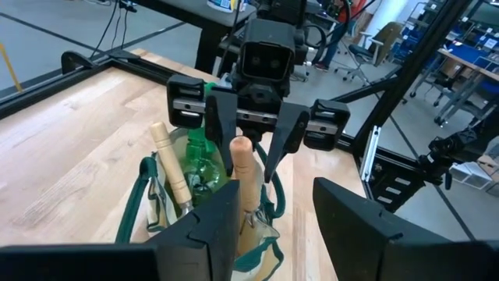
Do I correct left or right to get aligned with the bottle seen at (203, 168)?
To center on the bottle seen at (203, 168), the arm must translate left.
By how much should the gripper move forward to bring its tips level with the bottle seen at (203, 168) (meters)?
The forward offset of the bottle seen at (203, 168) from the gripper's fingertips along the gripper's axis is 0.186 m.
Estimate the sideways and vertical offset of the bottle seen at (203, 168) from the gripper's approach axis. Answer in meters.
To line the gripper up with the bottle seen at (203, 168) in its own frame, it should move 0.070 m left and 0.081 m down.
